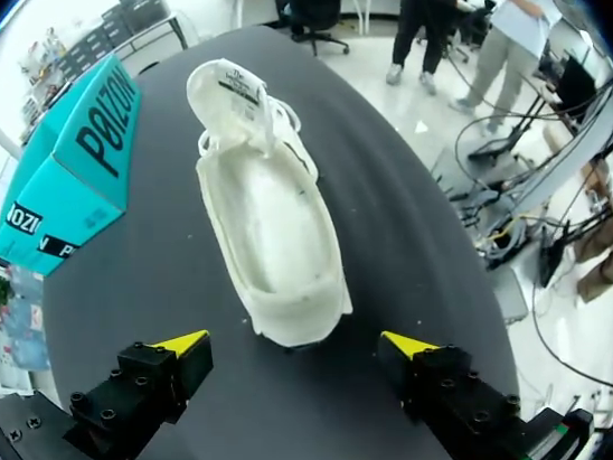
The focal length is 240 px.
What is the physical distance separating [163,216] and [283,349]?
21.8 cm

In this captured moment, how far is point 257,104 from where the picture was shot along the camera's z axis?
5.43 inches

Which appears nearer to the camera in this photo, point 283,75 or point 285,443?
point 285,443

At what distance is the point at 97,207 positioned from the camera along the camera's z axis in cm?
23.1

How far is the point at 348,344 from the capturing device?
0.20m

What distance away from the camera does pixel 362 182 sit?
0.26 meters

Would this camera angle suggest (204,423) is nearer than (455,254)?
Yes

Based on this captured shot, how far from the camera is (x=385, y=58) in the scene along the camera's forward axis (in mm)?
1710

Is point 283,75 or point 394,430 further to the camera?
point 283,75

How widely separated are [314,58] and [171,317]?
0.52m

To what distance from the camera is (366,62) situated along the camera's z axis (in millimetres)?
1672

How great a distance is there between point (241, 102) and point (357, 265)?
0.18 meters

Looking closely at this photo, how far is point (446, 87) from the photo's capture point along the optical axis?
1536 millimetres

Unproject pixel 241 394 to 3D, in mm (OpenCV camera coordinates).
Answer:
(-62, 158, 181)

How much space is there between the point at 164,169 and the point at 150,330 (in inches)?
8.90

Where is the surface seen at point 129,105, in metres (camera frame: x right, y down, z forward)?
(-0.372, -0.276, 0.347)

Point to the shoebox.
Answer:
(68, 172)

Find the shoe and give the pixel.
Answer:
(275, 227)

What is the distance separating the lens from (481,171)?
2.503 ft
